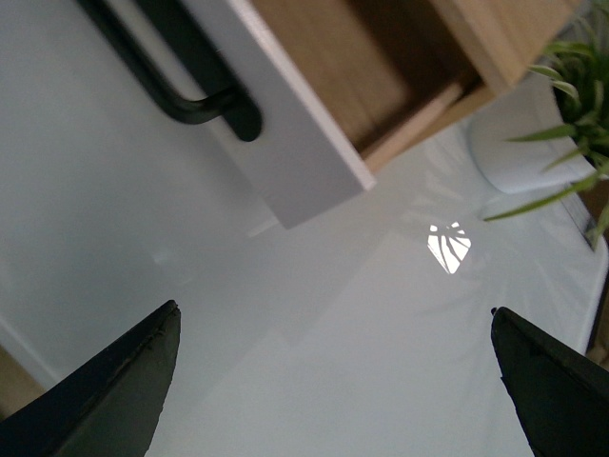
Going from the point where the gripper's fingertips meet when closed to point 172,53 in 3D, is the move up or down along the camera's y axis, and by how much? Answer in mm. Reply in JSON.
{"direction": "up", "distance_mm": 116}

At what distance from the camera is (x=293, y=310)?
365mm

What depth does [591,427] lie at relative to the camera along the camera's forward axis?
7.0 cm

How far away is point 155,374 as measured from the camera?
0.279 ft

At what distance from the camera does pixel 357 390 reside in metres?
0.379

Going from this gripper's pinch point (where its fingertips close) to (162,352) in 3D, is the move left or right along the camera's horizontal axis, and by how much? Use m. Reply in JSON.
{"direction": "left", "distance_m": 0.041}

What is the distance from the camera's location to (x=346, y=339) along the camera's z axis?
389 mm

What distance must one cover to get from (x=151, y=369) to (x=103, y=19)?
164 mm

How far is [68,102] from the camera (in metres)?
0.303

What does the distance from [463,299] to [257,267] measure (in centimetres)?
29.9

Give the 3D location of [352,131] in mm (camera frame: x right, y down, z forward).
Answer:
(35, -74, 276)

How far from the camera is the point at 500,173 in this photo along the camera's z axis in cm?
56.1

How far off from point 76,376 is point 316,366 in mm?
314

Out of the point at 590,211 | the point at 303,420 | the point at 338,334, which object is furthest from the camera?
the point at 590,211

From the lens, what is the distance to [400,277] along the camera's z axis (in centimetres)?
45.0

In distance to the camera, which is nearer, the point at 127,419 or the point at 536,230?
the point at 127,419

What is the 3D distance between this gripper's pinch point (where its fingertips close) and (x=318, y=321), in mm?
284

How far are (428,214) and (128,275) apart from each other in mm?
373

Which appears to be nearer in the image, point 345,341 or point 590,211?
point 345,341

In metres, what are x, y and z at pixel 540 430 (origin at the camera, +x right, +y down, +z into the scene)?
(0.052, 0.044, 0.083)

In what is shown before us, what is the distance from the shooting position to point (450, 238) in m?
0.518

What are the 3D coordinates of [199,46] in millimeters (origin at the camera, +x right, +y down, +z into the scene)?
(-51, -90, 182)

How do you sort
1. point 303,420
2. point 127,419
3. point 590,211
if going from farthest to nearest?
point 590,211, point 303,420, point 127,419

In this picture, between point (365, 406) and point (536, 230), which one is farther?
point (536, 230)

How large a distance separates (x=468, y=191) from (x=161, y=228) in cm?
44.6

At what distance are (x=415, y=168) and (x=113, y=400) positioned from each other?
0.496m

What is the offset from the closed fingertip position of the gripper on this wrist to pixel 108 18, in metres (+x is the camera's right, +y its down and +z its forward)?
(-0.097, -0.120, 0.070)
